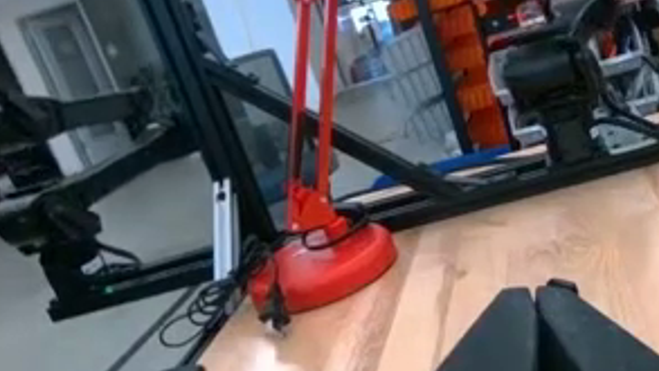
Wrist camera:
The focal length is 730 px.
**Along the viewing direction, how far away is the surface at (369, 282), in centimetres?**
~68.4 centimetres

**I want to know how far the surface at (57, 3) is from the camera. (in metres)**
~5.191 metres

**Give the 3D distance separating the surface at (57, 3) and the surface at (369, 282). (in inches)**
~197.8 inches

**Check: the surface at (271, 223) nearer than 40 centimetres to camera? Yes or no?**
No

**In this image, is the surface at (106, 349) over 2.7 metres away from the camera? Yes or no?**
Yes

